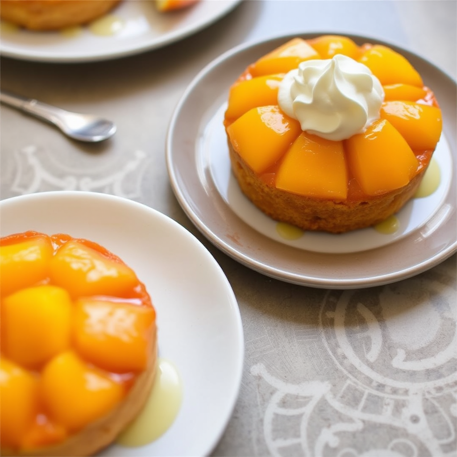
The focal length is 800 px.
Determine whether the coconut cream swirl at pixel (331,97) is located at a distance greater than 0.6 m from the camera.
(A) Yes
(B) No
(B)
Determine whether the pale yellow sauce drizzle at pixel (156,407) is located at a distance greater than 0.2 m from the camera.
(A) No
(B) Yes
(B)
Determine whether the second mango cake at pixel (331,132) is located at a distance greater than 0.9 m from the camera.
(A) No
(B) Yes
(A)
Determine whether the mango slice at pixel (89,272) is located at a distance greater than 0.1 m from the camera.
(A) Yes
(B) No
(A)
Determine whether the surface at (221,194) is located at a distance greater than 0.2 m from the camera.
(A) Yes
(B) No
(A)
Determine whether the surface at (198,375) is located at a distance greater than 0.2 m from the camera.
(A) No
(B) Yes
(B)
